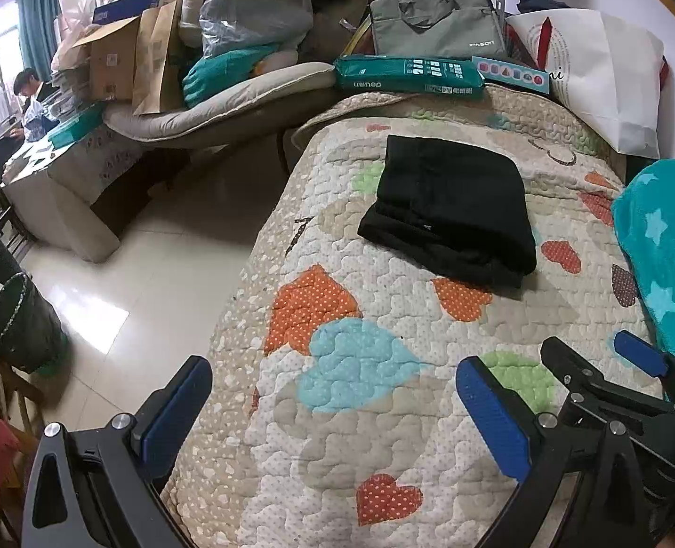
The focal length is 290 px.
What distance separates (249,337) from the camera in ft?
0.859

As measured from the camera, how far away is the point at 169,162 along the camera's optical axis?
3.498 feet

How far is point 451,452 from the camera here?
17.0cm

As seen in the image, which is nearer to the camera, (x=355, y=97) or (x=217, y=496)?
(x=217, y=496)

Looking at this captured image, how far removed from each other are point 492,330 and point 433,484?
0.476 feet

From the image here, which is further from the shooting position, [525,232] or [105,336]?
[105,336]

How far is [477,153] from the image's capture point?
315 mm

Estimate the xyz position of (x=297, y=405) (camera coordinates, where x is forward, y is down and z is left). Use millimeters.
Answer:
(207, 102, 31)

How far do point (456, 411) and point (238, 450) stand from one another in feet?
0.567

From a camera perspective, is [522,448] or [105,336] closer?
[522,448]

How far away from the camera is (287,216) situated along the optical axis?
373mm

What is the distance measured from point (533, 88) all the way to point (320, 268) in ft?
2.293

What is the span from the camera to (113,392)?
0.519 metres

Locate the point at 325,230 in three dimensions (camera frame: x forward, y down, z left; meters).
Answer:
(0.329, -0.050, 0.013)

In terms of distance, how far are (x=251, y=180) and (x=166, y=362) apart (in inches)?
29.81

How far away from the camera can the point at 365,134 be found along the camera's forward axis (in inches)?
18.73

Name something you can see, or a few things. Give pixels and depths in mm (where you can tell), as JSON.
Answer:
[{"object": "grey bag", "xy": [435, 24]}, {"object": "black folded pants", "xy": [454, 210], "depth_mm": 261}, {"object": "bin", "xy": [20, 328]}, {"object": "heart-patterned quilt", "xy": [358, 427], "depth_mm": 192}]

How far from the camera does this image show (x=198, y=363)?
9.8 centimetres
